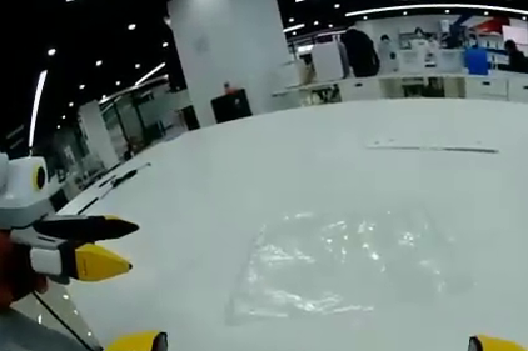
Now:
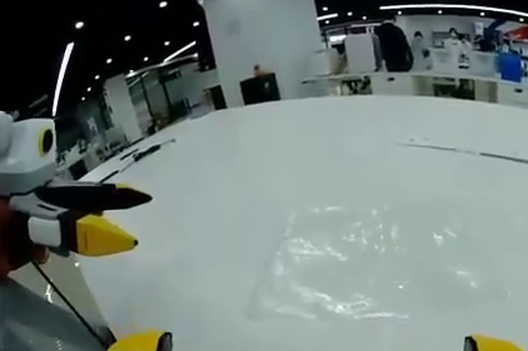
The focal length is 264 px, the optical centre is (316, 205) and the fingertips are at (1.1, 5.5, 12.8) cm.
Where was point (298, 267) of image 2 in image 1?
[271, 272]
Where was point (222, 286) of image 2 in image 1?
[201, 297]
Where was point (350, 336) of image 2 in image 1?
[322, 332]
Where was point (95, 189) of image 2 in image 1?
[88, 221]
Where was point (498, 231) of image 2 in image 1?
[466, 222]
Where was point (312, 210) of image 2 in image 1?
[282, 218]
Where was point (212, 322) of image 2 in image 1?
[195, 331]
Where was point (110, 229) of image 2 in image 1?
[106, 255]
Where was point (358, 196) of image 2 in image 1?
[327, 201]
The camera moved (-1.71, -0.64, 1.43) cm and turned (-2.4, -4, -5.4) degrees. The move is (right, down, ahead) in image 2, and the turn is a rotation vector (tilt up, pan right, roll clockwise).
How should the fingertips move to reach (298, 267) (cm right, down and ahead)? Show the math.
In image 1: (271, 272)
Lens distortion: too large to triangulate
Depth by eye ≈ 27.6 cm
Right of the camera = (x − centre x) × depth ÷ focal length = (298 − 316) × 27.6 ÷ 264 = -1.9 cm
Down from the camera = (y − centre y) × depth ÷ focal length = (267 − 205) × 27.6 ÷ 264 = 6.5 cm
Offset = (right, down, depth) − fingertips = (-1.9, 6.5, 27.6) − (1.1, 5.5, 12.8) = (-3.0, 1.0, 14.8) cm
Would closing now pinch that exact spot? no
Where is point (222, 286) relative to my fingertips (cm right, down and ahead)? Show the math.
In image 1: (201, 297)
Lens distortion: too large to triangulate
Depth by eye ≈ 26.5 cm
Right of the camera ≈ -10.3 cm
Down from the camera ≈ 8.8 cm
Offset = (right, down, depth) − fingertips = (-10.3, 8.8, 26.5) − (1.1, 5.5, 12.8) = (-11.4, 3.3, 13.7) cm
Would closing now pinch that exact spot? no
